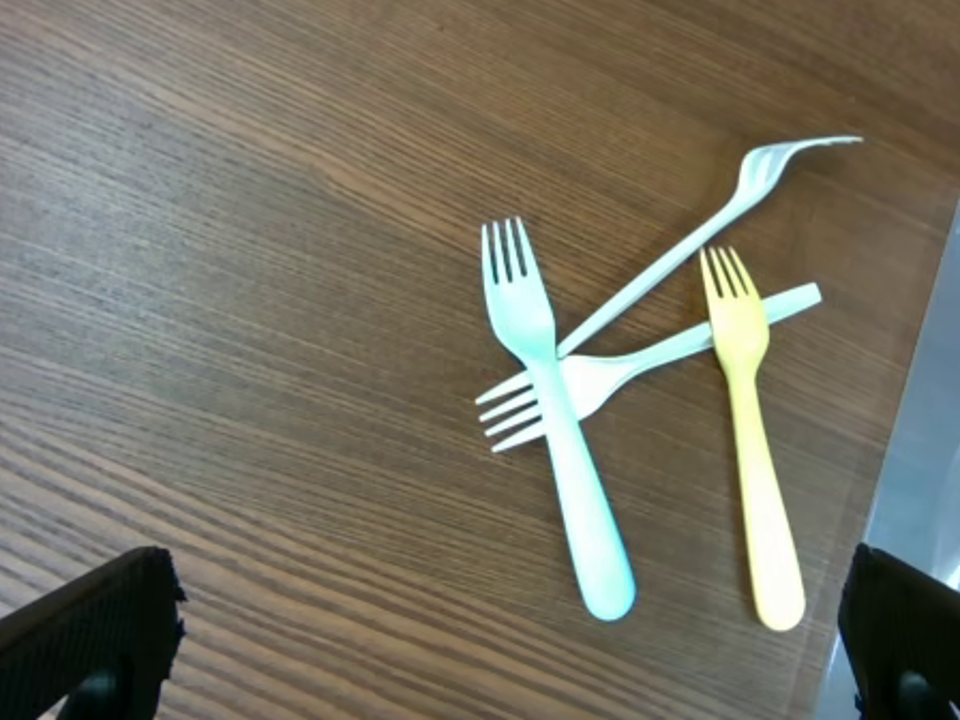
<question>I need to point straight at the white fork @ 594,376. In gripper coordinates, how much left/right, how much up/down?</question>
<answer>Right: 3.2 centimetres, down: 6.2 centimetres.</answer>
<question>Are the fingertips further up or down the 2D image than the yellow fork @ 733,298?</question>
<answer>Down.</answer>
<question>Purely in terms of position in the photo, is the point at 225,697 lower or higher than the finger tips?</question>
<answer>Lower.</answer>
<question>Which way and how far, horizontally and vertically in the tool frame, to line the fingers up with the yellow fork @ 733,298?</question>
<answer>Right: 9.2 centimetres, down: 4.2 centimetres.</answer>
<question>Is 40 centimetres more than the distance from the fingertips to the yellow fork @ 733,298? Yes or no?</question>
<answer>Yes.</answer>
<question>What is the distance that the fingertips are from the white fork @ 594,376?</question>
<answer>18.1 centimetres.</answer>
